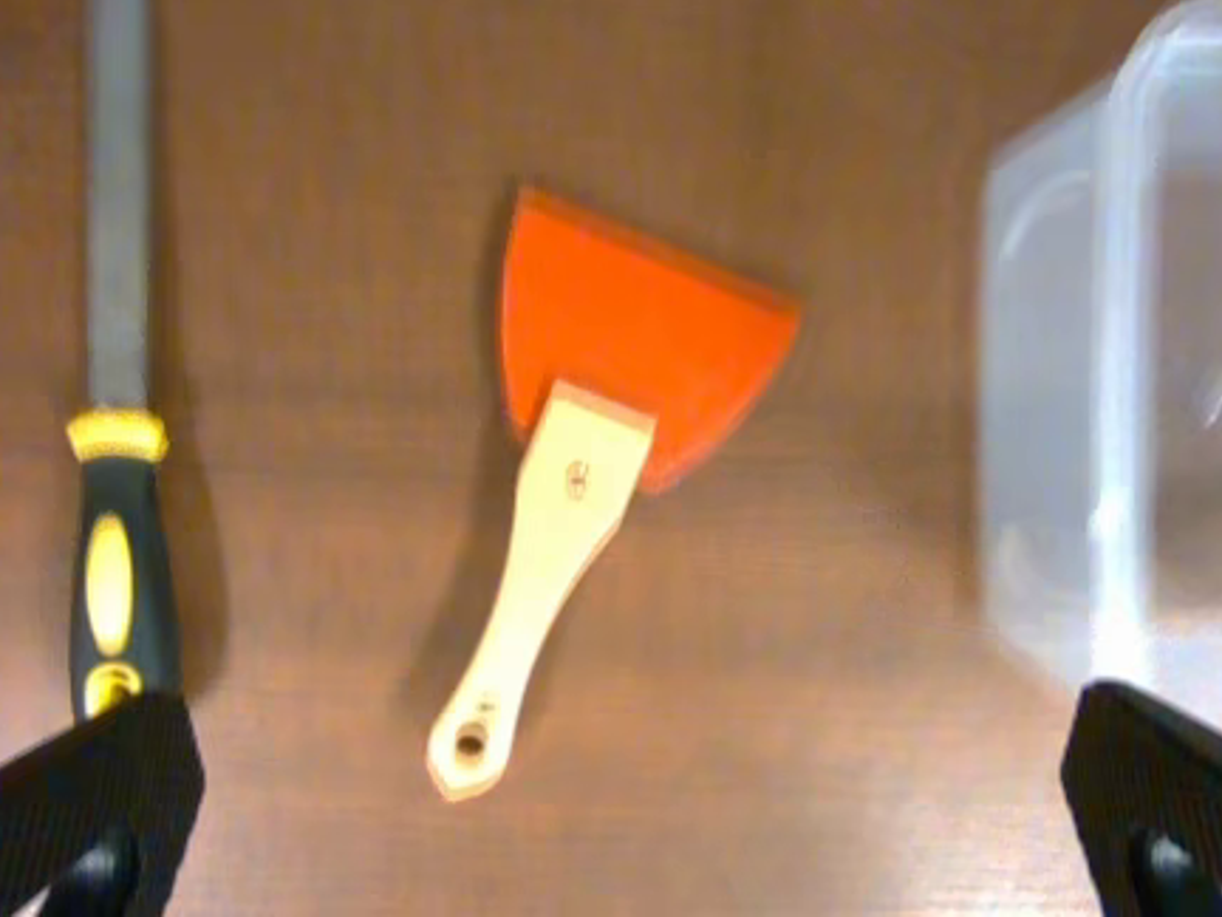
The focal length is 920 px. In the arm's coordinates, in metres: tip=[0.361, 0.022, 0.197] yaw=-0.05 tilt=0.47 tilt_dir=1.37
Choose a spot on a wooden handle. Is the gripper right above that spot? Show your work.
Wooden handle: pixel (589, 445)
Spot straight below the gripper: (590, 526)
Offset right in the picture: about 0.000 m
Offset up in the picture: about 0.025 m
Picture right, in the arm's axes = (cos(yaw), sin(yaw)) = (cos(-0.05), sin(-0.05)) = (0.999, -0.050)
Picture up, in the arm's axes = (-sin(yaw), cos(yaw)) = (0.050, 0.999)
Move = offset right * picture right + offset up * picture up = 0.000 * (0.999, -0.050) + 0.025 * (0.050, 0.999) = (0.001, 0.025) m
Goal = tip + move = (0.361, 0.022) + (0.001, 0.025) = (0.362, 0.047) m
Distance to move = sqrt(0.001^2 + 0.025^2) = 0.025 m
Lined up (within 0.02 m)? 0.025 >= 0.02, so no
